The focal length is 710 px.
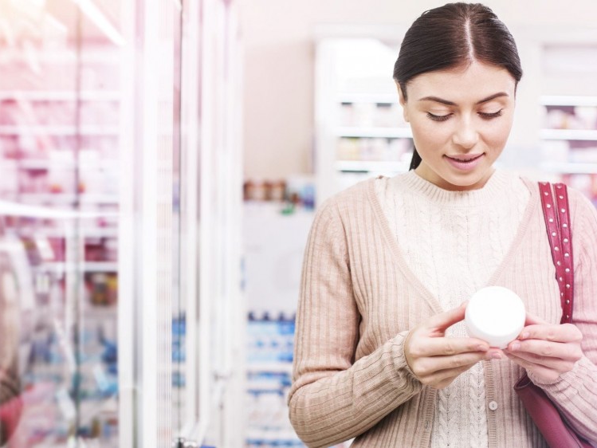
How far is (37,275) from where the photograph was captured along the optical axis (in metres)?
1.48

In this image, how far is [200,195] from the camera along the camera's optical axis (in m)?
2.50

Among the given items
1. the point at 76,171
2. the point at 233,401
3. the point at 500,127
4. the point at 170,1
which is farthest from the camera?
the point at 233,401

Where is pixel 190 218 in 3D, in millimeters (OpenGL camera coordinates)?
(-323, 15, -2132)

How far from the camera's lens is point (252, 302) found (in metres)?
4.62

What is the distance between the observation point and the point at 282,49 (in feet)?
18.8

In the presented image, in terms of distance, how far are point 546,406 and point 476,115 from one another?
443 mm

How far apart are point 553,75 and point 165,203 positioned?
4.85 meters

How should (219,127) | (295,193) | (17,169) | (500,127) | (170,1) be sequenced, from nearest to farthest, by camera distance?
(500,127) < (17,169) < (170,1) < (219,127) < (295,193)

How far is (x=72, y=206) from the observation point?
1840 mm

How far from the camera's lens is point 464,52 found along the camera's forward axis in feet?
3.46

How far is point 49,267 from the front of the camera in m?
1.60

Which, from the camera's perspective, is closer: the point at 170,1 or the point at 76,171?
the point at 170,1

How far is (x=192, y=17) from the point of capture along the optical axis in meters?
2.12

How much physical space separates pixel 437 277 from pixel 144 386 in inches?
24.2

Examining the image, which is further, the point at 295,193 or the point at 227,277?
the point at 295,193

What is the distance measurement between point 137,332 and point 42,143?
66 cm

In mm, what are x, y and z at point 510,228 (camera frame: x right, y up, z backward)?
(347, -7, -1152)

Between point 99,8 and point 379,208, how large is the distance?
2.76 feet

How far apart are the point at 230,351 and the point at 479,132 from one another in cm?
268

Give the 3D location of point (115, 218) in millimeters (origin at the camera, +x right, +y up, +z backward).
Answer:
(-423, 12, -1655)

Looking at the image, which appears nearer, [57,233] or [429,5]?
[57,233]

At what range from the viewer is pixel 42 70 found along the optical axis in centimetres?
167
